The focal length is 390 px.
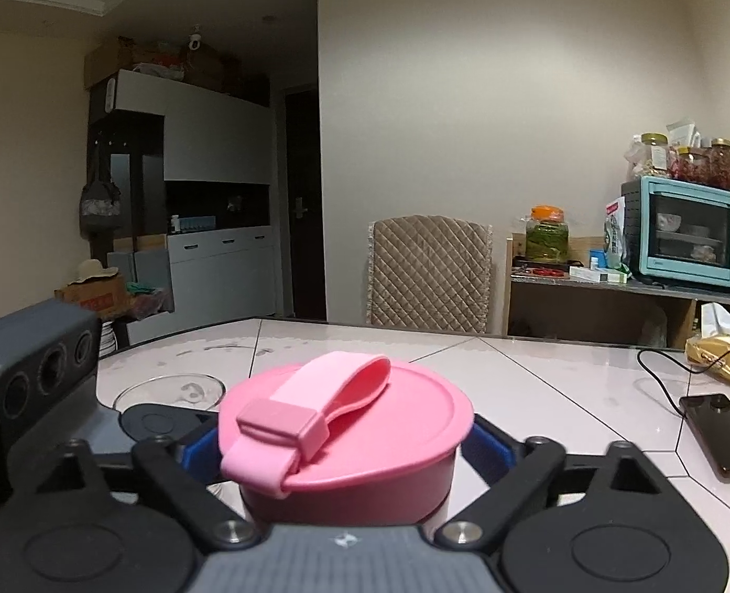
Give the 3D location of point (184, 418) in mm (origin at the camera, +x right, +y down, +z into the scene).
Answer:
(-92, 61, 176)

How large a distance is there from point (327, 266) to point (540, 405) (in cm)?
125.1

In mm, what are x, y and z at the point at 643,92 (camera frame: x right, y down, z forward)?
(983, -740, 969)

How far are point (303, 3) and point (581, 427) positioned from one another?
8.197 ft

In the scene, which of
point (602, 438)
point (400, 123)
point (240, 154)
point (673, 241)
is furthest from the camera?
point (240, 154)

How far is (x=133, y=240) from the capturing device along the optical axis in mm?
2211

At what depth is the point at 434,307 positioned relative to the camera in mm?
1256

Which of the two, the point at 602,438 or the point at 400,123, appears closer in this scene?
the point at 602,438

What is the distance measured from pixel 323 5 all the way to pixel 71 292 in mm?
1810

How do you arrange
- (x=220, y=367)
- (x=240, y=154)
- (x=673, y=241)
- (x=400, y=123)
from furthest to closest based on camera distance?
(x=240, y=154) → (x=400, y=123) → (x=673, y=241) → (x=220, y=367)

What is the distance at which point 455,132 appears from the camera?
4.183ft

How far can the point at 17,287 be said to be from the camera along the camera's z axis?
1453 millimetres

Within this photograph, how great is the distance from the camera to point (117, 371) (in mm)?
493

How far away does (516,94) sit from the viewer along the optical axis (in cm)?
116.1

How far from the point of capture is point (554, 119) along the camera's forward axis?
1128 millimetres

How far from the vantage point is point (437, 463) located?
0.315 ft

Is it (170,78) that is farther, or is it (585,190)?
(170,78)

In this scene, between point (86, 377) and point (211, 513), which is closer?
point (211, 513)

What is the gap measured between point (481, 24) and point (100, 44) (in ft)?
7.415

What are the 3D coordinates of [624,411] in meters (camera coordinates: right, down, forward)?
(0.294, 0.122, 0.354)

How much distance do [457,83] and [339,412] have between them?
1.429 metres

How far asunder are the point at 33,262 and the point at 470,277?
85.19 inches

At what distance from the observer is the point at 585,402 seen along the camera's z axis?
38.5 centimetres
